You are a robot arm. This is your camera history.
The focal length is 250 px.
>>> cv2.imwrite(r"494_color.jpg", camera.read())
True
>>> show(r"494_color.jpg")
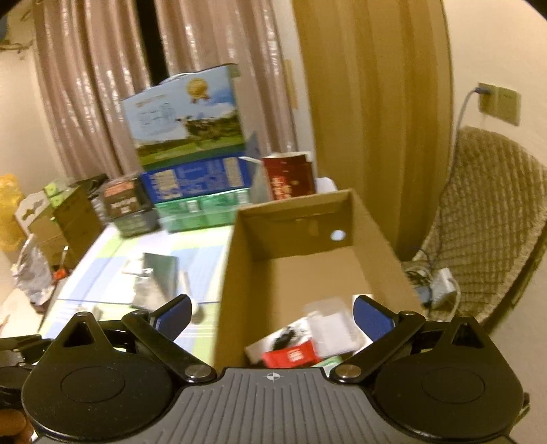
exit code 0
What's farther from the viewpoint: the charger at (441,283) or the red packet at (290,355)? the charger
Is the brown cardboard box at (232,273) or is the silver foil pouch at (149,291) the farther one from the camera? the silver foil pouch
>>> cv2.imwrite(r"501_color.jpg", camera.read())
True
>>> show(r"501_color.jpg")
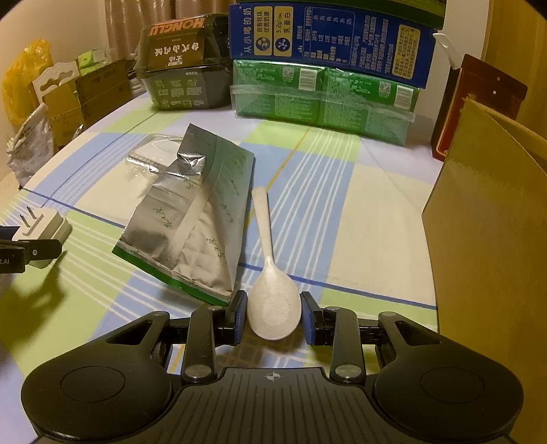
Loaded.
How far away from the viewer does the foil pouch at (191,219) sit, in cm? 15.9 centimetres
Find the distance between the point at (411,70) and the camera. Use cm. 23.4 centimetres
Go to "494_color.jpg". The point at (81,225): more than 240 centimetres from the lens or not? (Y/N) N
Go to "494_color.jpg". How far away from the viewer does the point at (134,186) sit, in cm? 60.6 centimetres
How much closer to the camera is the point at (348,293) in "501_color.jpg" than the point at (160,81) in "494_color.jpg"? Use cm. 106.6 centimetres
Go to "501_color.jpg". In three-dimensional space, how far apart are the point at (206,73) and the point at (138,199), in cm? 23.3 centimetres
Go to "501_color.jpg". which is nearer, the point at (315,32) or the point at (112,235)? the point at (112,235)
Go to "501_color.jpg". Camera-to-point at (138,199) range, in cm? 23.8 centimetres
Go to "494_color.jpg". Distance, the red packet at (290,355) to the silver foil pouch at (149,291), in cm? 29.2 centimetres
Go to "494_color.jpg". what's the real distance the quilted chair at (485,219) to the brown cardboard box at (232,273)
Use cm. 64.1 centimetres
